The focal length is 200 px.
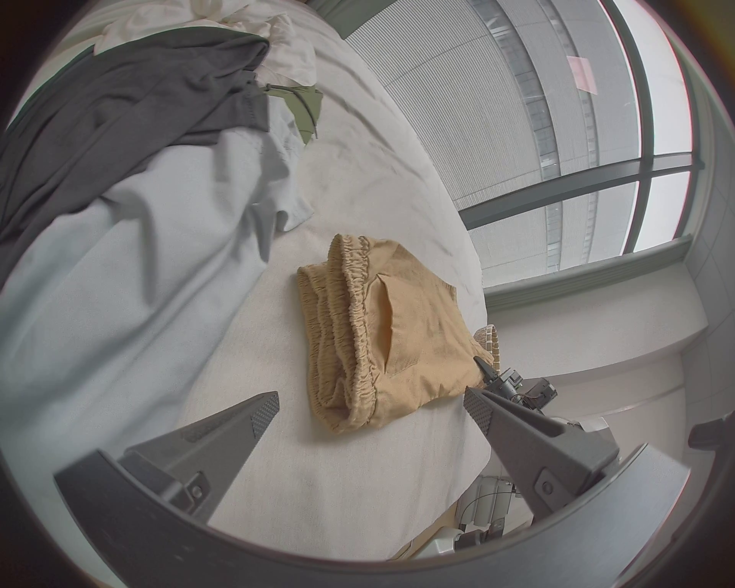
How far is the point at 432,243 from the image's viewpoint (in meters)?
0.500

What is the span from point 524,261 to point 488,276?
351mm

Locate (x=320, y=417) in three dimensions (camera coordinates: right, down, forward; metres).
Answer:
(-0.039, 0.105, 0.149)

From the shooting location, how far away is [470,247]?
3.820ft

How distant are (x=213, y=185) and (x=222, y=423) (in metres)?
0.139

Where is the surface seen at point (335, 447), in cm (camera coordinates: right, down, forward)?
(-3.1, 15.1, 16.4)

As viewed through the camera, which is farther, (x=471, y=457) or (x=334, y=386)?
(x=471, y=457)

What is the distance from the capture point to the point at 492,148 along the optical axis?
88.4 cm

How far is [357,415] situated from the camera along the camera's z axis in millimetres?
134

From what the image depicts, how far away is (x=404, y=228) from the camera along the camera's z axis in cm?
37.8

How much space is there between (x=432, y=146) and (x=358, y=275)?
4.027 ft

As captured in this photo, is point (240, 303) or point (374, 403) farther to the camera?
point (374, 403)

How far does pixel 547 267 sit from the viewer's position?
1408 mm

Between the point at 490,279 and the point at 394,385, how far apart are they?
6.287 ft

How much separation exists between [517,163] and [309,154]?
1.387 m

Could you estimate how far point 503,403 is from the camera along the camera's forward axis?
0.064m

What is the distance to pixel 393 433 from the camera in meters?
0.238

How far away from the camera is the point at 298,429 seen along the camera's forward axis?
0.460 feet

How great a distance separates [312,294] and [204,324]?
89mm

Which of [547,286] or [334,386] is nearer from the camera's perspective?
[334,386]

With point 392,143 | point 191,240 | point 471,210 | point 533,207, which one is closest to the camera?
point 191,240

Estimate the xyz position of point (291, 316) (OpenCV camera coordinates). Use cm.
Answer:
(-6.5, 1.9, 16.5)

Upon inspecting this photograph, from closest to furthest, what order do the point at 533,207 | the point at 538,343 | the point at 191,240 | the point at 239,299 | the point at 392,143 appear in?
1. the point at 191,240
2. the point at 239,299
3. the point at 392,143
4. the point at 533,207
5. the point at 538,343
